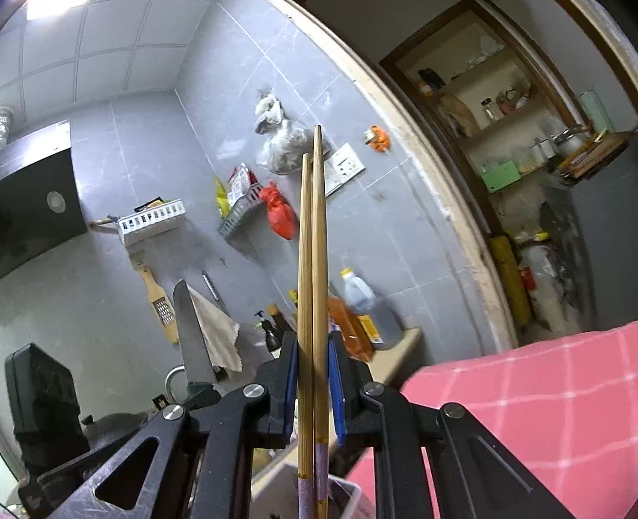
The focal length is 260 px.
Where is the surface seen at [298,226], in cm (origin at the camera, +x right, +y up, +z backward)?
(-6.8, 10.8, -85.3)

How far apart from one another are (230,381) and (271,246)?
530 mm

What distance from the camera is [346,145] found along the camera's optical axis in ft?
2.137

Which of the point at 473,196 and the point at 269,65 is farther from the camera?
the point at 473,196

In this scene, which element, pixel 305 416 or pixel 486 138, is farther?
pixel 486 138

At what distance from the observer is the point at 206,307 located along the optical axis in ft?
2.707

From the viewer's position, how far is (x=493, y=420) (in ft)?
0.800

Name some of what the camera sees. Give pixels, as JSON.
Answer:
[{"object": "white tiled ceiling", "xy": [102, 47]}, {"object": "pink checked cloth", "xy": [551, 403]}]

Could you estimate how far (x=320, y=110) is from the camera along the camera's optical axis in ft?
2.154

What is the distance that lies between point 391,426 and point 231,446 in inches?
1.66

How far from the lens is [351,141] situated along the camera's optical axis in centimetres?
64.2

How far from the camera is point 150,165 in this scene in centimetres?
90.2

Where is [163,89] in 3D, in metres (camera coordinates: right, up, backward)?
(-0.868, 0.986, -1.067)

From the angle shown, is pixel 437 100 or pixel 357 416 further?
pixel 437 100

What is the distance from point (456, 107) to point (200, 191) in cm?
166.3

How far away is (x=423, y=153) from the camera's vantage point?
55.3cm

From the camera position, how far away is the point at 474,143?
1447 millimetres

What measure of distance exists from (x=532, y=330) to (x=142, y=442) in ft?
5.837
